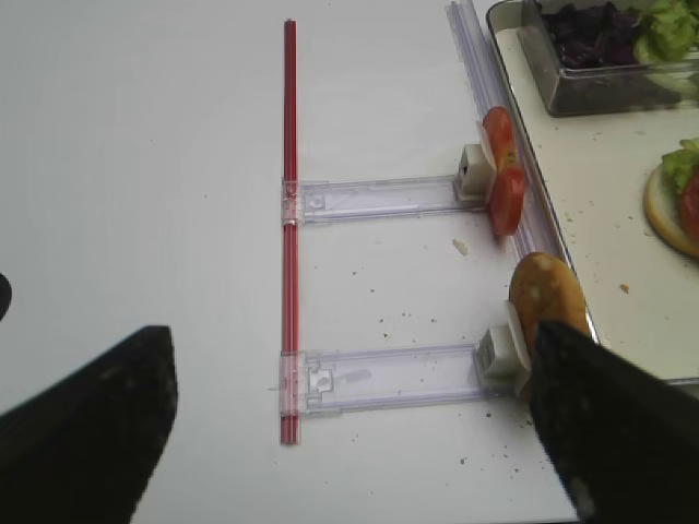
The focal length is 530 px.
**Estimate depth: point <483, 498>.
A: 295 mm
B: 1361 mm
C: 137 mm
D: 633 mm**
A: 295 mm

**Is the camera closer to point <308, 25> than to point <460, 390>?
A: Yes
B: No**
B: No

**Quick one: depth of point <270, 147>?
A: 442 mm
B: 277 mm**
A: 442 mm

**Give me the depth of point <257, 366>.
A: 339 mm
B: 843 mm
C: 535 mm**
A: 339 mm

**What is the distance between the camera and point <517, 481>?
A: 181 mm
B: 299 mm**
B: 299 mm

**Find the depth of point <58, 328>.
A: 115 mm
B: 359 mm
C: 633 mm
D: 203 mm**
B: 359 mm

